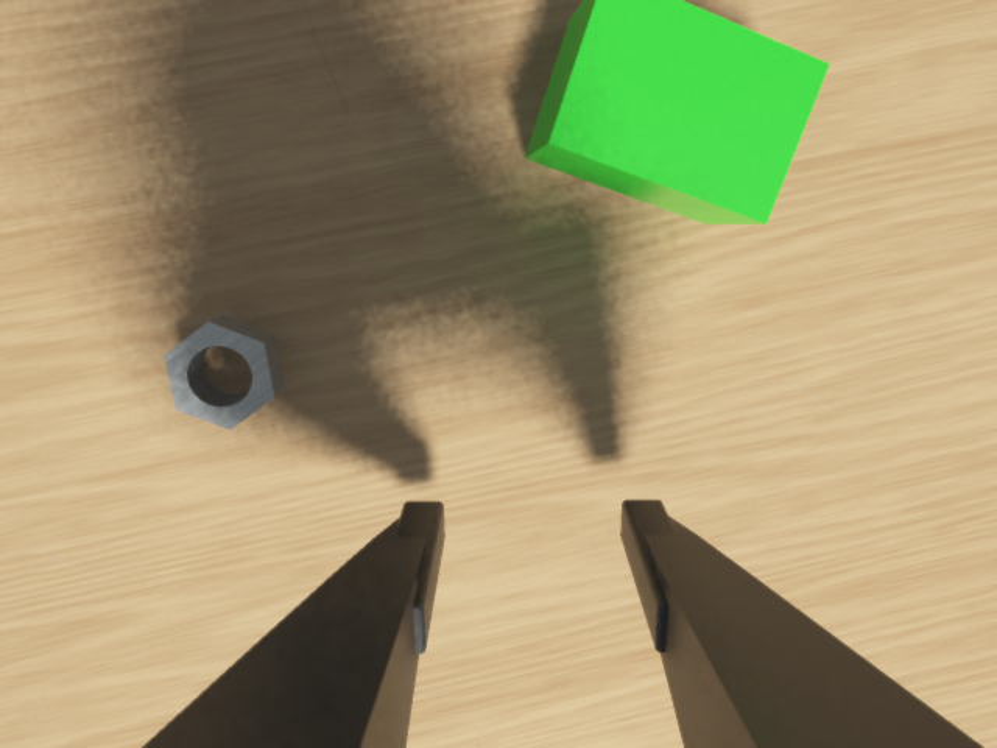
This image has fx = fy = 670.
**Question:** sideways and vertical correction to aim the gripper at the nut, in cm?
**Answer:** 6.7 centimetres to the left and 2.6 centimetres up to line up with the nut.

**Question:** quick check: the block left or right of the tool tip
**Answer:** Right for the block.

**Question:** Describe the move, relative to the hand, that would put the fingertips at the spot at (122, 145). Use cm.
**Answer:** That's 8.1 centimetres to the left, 7.4 centimetres up and 1.3 centimetres forward.

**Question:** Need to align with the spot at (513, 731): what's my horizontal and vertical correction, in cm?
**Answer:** Shift 0.3 centimetres to the left and 6.7 centimetres down.

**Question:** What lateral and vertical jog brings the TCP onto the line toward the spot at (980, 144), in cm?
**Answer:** Jog 10.0 centimetres to the right and 7.5 centimetres up.

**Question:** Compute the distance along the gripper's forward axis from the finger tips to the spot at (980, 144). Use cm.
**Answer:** About 3.6 centimetres, forward only.

